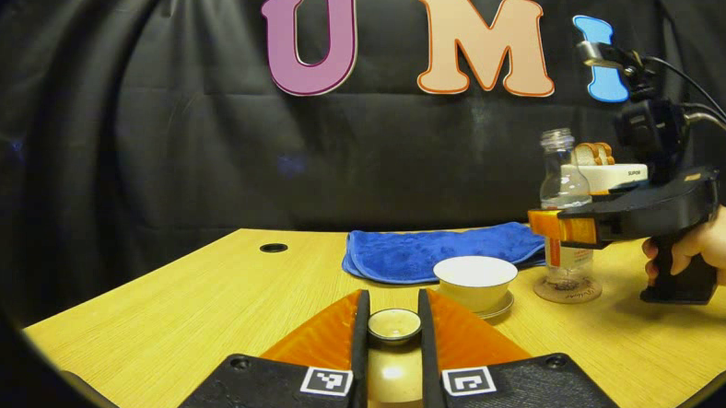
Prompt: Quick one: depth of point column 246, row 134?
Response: Along the camera's viewing axis, point column 246, row 134 is 60.3 centimetres out.

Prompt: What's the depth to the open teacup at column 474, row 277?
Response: From the viewpoint of this photo, the open teacup at column 474, row 277 is 26.2 centimetres away.

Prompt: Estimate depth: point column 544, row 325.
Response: Point column 544, row 325 has a depth from the camera of 22.7 centimetres.

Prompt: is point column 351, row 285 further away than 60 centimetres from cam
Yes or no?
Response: No.

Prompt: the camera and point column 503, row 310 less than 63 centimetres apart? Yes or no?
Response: Yes.

